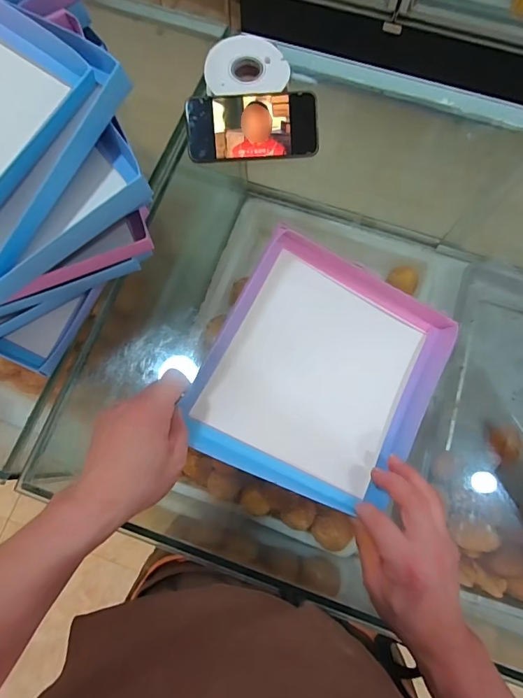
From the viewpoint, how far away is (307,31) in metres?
1.583

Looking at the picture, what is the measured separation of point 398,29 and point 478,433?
58.19 inches

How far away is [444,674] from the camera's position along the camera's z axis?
32.8 centimetres

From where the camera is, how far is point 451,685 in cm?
32.5

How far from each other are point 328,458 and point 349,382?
0.081 meters

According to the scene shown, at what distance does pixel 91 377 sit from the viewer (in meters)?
0.710

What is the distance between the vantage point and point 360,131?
1.492 meters

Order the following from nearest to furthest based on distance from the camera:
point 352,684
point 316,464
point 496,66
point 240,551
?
point 352,684, point 316,464, point 240,551, point 496,66

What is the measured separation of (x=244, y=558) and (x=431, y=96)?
70.8cm

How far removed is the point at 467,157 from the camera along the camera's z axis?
1530mm

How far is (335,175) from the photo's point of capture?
158.3 centimetres

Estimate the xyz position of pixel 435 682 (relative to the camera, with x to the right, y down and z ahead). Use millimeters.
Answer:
(139, 266, 329)

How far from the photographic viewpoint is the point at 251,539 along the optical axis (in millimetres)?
628

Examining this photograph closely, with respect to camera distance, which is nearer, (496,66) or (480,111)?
(480,111)

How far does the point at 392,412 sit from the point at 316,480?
0.353ft

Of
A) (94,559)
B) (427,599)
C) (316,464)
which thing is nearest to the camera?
(427,599)

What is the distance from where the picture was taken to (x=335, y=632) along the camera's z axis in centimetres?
30.5

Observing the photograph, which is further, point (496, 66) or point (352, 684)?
point (496, 66)

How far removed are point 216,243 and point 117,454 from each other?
1.936 feet

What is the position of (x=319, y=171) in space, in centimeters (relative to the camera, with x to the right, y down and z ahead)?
(22.5, -68.2, 158.4)

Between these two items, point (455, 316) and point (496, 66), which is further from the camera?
point (496, 66)

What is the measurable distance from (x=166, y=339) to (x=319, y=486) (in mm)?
444

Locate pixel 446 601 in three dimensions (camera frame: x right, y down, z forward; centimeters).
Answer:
(15.3, 20.9, 34.0)
